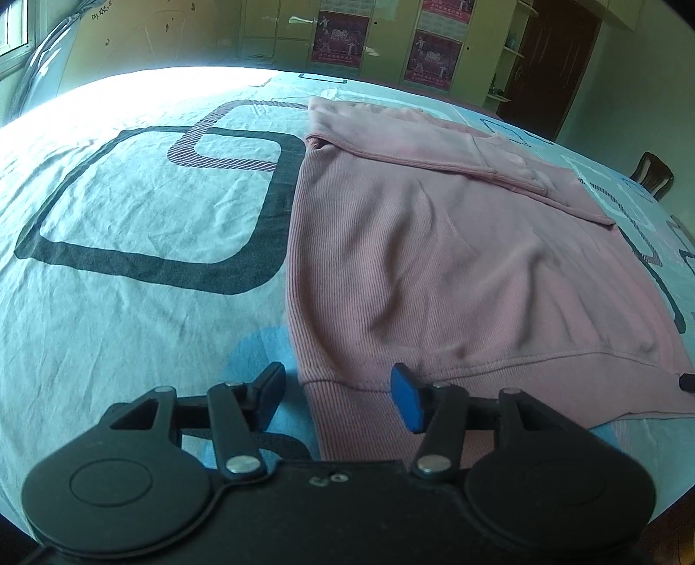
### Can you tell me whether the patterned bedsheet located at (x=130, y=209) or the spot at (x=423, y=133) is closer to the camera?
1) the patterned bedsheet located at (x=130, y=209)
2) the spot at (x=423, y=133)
1

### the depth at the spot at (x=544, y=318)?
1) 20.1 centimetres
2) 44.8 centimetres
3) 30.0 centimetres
1

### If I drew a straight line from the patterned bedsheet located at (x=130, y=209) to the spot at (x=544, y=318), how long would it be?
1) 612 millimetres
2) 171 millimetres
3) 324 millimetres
3

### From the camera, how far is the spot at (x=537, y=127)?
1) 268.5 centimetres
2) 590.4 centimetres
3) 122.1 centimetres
1

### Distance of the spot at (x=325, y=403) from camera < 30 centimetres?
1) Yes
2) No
1

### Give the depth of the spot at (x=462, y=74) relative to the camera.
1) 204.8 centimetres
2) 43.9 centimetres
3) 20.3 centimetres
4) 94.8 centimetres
1

